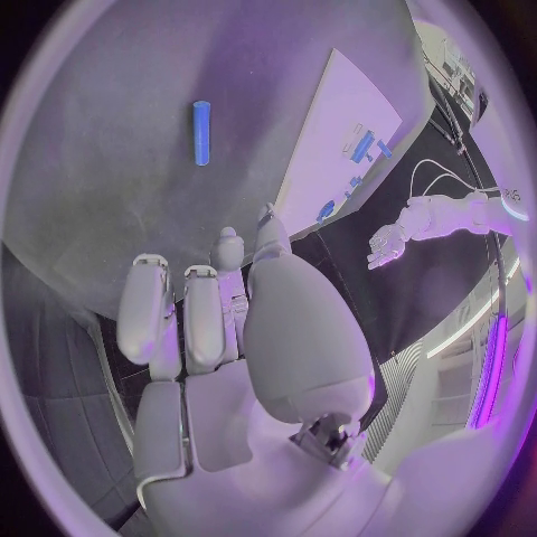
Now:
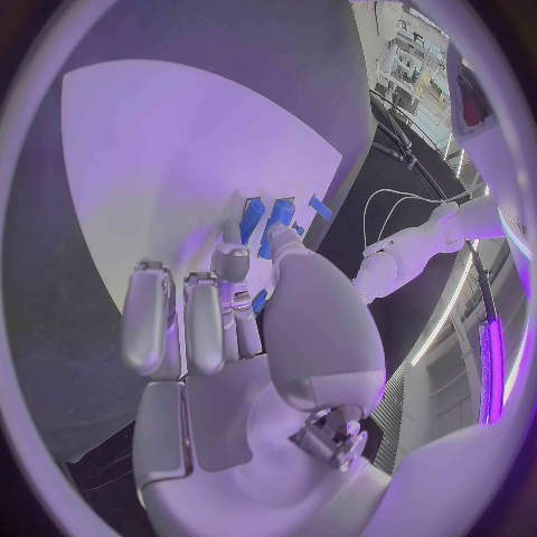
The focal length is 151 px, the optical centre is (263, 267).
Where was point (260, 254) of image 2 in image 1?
[353, 156]
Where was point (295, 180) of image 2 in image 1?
[375, 124]
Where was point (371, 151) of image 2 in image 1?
[428, 126]
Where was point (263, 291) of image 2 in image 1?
[333, 199]
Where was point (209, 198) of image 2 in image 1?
[348, 115]
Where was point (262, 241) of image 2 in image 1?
[356, 149]
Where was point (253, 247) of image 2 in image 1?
[351, 150]
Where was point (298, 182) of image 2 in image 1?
[375, 126]
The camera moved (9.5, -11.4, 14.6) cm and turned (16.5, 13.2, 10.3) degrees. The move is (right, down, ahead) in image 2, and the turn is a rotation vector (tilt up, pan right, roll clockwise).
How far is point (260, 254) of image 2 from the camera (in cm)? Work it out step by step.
Same point in image 1: (353, 156)
Lens distortion: too large to triangulate
Depth ≈ 18.2 cm
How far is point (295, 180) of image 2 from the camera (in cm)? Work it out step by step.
Same point in image 1: (375, 124)
Lens distortion: too large to triangulate
Depth ≈ 17.9 cm
